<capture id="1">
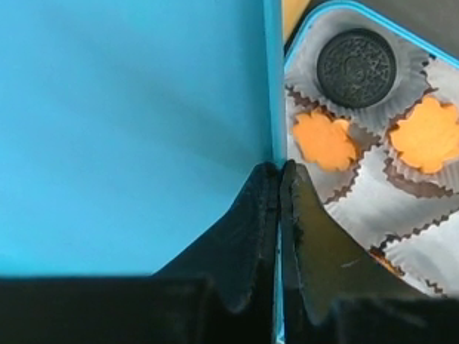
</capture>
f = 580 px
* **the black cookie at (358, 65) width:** 1.8 inches.
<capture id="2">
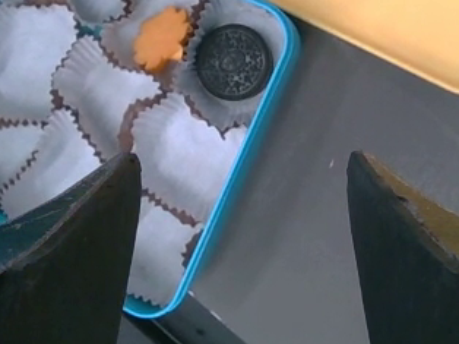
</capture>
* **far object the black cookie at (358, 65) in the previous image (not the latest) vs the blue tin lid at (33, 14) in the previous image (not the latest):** The black cookie.
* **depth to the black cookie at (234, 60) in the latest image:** 13.2 inches.
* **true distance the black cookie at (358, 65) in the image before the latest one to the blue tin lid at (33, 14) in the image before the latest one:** 8.9 inches.
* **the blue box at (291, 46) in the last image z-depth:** 12.1 inches.
